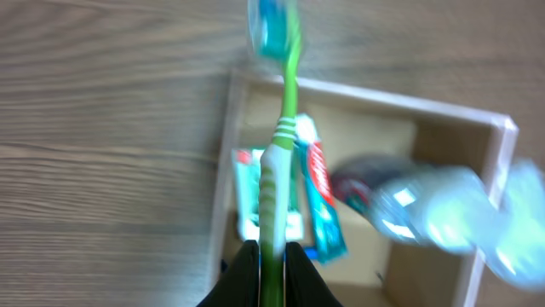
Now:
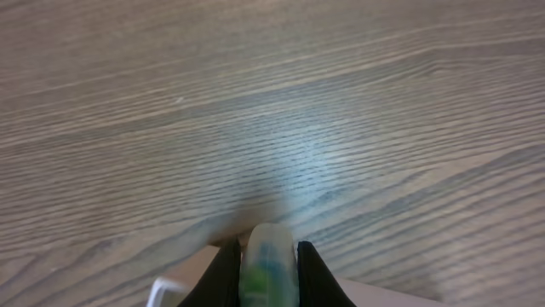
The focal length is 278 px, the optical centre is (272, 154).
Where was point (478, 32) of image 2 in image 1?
out of view
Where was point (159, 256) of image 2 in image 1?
[208, 46]
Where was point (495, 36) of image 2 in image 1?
out of view
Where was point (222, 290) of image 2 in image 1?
on the gripper
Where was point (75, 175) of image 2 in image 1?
out of view
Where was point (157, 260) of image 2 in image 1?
[206, 49]
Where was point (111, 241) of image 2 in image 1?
[168, 20]
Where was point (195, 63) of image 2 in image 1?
out of view
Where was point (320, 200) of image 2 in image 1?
[348, 44]
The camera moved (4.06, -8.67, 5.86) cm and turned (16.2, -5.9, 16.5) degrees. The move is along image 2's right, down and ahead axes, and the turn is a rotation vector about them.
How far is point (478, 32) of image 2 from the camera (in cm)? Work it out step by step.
In image 1: out of view, so can't triangulate
Estimated depth: about 24.8 cm
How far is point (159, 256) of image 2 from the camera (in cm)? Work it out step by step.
In image 1: (208, 46)
Lens distortion: small
With the camera's turn undone = (208, 46) rotated by (-16.2, 5.9, -16.5) degrees = (225, 146)
Shift in y = 146 - 256 = -110 px
Pixels from centre = 146 - 154 = -8 px
Depth = (focal length * move down - pixels from centre * move ahead) / shift = (278 * (-8.67) - (-8) * 5.86) / (-110) = (-2410.26 - (-46.88)) / (-110) = -2363.38 / (-110) = 21.5 cm
